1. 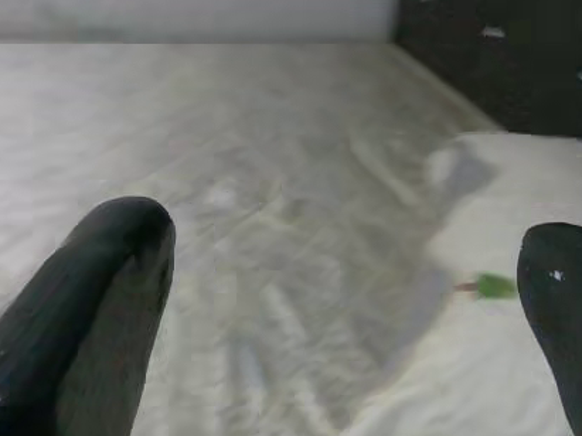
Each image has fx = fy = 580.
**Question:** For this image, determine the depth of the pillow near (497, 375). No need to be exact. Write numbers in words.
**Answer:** forty-six centimetres

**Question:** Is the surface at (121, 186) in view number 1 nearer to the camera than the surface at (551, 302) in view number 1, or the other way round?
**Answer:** the surface at (551, 302) in view number 1

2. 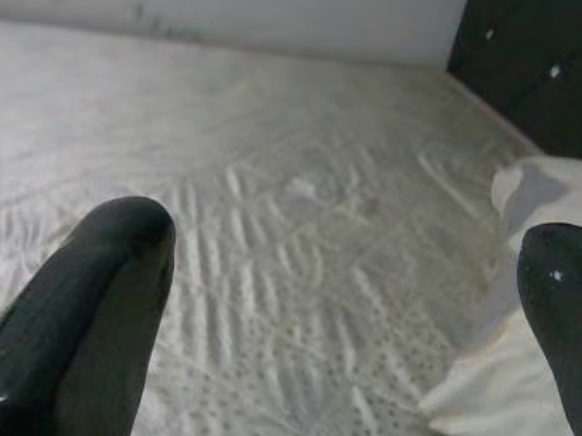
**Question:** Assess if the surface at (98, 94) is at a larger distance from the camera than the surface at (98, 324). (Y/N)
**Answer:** Y

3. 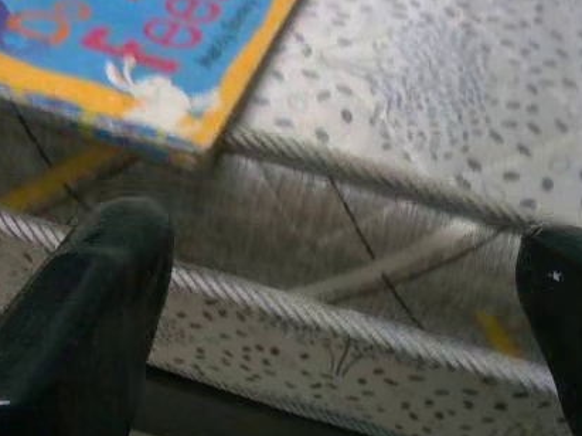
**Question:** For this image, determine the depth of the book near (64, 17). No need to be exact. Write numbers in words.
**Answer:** twenty-seven centimetres

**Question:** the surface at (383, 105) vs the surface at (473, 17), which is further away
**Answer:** the surface at (473, 17)

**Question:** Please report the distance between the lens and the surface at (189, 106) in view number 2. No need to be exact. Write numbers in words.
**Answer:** one hundred ten centimetres

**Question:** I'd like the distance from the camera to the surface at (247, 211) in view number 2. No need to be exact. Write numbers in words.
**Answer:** eighty-three centimetres

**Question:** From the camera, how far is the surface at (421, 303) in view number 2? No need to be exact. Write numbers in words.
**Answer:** seventy-three centimetres

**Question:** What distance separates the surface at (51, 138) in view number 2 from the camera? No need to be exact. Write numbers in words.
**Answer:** ninety-one centimetres

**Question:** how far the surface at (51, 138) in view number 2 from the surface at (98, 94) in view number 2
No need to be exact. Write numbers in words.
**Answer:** twenty centimetres

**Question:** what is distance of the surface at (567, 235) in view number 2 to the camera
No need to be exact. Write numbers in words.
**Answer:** nine centimetres

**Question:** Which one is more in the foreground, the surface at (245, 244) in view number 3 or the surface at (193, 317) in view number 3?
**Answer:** the surface at (245, 244) in view number 3

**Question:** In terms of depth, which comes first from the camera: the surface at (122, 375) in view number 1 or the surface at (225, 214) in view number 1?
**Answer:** the surface at (122, 375) in view number 1

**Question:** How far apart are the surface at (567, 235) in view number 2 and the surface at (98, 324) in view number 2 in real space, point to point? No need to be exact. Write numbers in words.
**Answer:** seven centimetres

